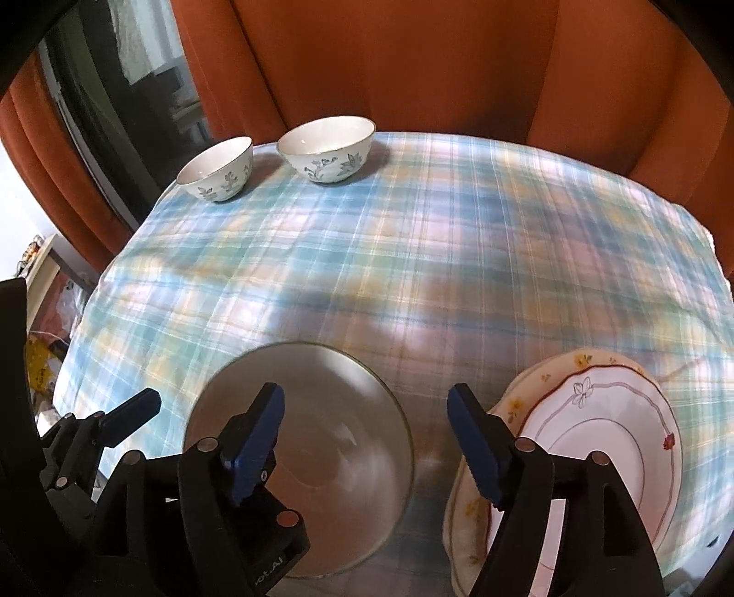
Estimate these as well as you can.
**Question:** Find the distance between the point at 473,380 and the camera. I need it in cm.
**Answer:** 19.7 cm.

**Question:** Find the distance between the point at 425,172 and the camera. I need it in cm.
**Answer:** 33.7 cm.

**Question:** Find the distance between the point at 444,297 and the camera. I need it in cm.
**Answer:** 23.7 cm.

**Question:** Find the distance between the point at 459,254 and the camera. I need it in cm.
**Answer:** 26.0 cm.

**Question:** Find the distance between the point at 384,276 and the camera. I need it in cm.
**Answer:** 25.5 cm.

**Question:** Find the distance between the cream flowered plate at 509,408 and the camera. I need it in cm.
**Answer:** 14.5 cm.

